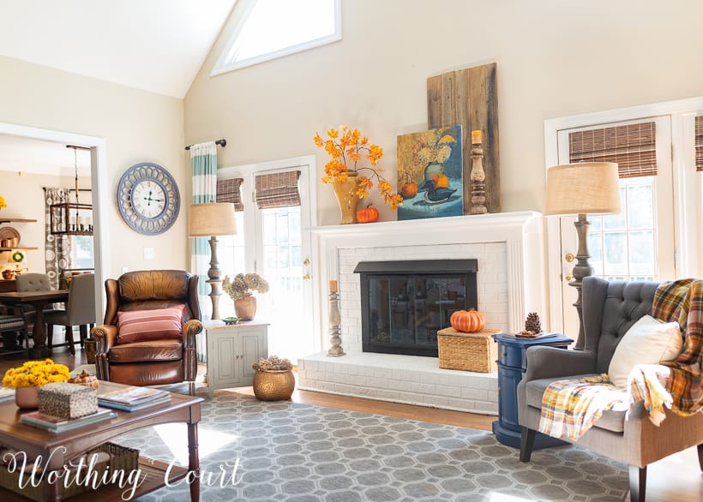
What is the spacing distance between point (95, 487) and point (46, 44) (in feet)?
13.5

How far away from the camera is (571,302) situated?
159 inches

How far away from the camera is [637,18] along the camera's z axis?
376 cm

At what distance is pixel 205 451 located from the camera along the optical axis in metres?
3.19

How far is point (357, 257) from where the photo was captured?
4.87 metres

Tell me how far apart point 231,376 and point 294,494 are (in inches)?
78.8

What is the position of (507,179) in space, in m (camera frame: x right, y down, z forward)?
(1.19, -0.55, 4.29)

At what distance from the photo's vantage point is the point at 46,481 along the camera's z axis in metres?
2.16

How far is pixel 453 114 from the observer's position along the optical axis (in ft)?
14.7

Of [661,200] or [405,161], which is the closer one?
[661,200]

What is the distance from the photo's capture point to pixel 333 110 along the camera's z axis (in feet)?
16.8

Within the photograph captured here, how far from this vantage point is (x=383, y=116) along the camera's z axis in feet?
15.9

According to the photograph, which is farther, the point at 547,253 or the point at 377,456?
the point at 547,253

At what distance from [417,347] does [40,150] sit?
6681 millimetres

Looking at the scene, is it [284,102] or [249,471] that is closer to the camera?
[249,471]

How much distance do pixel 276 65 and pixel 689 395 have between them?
453 cm

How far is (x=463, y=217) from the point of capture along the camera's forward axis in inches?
165

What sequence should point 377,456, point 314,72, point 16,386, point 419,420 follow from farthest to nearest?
point 314,72 → point 419,420 → point 377,456 → point 16,386

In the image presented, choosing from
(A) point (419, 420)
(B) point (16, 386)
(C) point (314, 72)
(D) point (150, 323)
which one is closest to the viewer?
(B) point (16, 386)

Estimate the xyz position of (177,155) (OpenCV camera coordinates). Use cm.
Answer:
(-192, -105, 618)

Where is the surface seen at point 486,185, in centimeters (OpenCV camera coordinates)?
(104, -51, 431)

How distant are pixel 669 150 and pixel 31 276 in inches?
305

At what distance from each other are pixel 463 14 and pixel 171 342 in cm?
344
